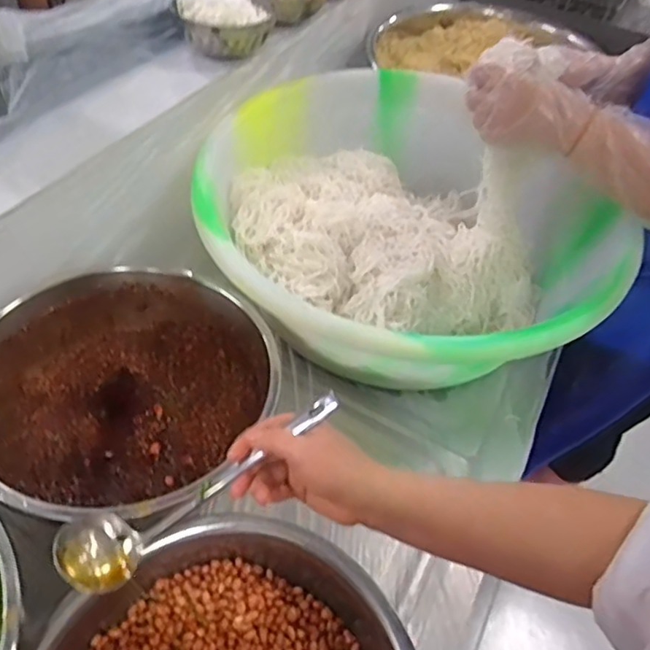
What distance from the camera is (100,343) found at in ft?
2.574

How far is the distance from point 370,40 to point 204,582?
111.0cm

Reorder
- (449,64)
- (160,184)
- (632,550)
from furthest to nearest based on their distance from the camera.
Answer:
(449,64), (160,184), (632,550)

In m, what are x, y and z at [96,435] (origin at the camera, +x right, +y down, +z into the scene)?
(-0.282, 0.136, 0.705)

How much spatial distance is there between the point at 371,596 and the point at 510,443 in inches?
14.01

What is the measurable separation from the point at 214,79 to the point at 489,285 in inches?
21.09

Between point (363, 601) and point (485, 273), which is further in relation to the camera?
point (485, 273)

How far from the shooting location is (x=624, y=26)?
177.8 cm

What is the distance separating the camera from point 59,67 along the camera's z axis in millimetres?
802

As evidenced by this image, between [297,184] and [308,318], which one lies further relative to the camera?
[297,184]

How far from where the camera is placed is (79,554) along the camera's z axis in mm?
433

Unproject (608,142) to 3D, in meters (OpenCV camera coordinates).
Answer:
(0.309, -0.200, 0.644)

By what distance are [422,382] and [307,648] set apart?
384 millimetres

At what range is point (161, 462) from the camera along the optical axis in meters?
0.687

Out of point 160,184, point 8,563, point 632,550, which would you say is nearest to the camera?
point 632,550

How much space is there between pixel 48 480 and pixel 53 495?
23 mm

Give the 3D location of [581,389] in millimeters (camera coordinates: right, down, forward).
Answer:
(460, 115, 1071)

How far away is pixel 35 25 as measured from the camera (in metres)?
0.862

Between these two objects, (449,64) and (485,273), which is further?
(449,64)

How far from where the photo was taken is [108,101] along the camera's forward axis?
832mm

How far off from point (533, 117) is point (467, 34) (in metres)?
0.854

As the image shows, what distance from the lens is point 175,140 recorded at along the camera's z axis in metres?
0.852

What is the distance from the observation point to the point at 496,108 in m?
0.661
